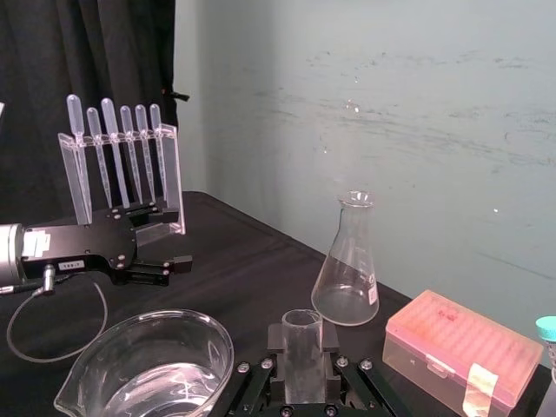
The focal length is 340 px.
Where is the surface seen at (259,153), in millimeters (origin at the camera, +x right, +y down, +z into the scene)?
(-67, -185, 1042)

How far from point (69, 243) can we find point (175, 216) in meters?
0.113

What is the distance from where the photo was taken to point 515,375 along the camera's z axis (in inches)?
11.17

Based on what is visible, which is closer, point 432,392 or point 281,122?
point 432,392

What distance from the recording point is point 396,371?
0.348 m

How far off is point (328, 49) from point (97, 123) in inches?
20.48

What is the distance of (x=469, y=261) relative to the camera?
2.125 ft

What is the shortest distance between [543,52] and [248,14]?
710 millimetres

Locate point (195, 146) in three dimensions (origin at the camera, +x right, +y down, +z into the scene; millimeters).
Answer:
(-331, -262, 1324)

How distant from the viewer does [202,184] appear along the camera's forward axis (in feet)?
4.472

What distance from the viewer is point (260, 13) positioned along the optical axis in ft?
2.920

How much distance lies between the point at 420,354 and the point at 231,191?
976mm

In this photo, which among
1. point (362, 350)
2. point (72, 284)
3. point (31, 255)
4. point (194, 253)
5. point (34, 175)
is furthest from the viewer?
point (34, 175)

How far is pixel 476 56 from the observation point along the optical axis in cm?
55.3

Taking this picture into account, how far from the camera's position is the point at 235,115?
1080 millimetres

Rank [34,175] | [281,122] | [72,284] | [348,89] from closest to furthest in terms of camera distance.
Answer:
1. [72,284]
2. [348,89]
3. [281,122]
4. [34,175]

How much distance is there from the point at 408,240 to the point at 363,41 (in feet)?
1.395

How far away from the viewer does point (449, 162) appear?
629 millimetres

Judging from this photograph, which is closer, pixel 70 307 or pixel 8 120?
pixel 70 307

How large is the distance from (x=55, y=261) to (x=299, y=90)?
700mm

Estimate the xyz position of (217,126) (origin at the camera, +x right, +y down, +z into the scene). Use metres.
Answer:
(-0.220, -0.302, 1.178)

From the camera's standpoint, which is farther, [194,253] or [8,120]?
[8,120]

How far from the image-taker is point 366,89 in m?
0.717
